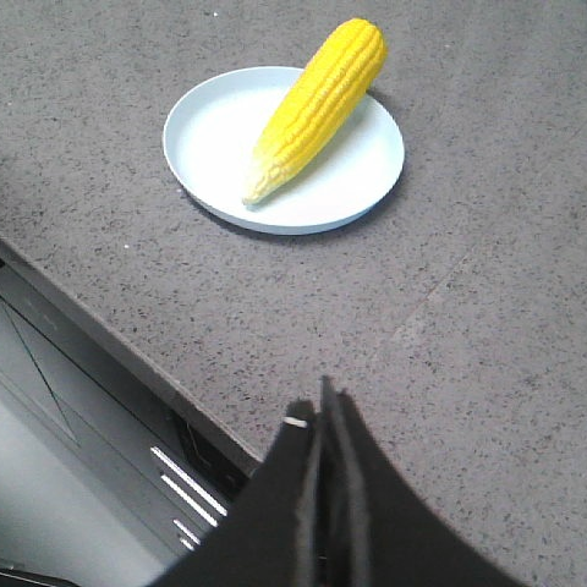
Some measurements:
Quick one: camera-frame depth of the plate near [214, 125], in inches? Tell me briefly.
The depth of the plate near [214, 125] is 19.3 inches.
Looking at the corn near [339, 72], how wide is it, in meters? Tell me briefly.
The estimated width of the corn near [339, 72] is 0.046 meters.
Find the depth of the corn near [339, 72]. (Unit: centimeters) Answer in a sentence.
In this image, the depth of the corn near [339, 72] is roughly 45.6 centimeters.
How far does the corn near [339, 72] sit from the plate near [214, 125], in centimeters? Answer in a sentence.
The corn near [339, 72] lies at a distance from the plate near [214, 125] of about 11.0 centimeters.
